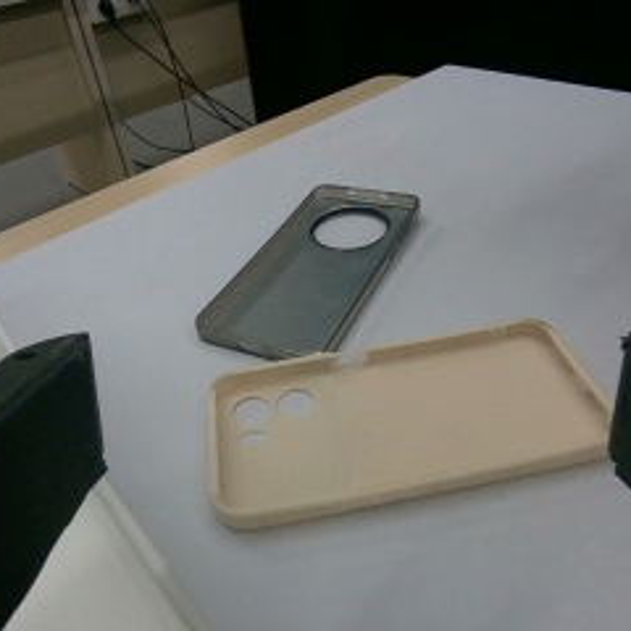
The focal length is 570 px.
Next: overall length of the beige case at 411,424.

173 mm.

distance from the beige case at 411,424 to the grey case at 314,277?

127 mm.

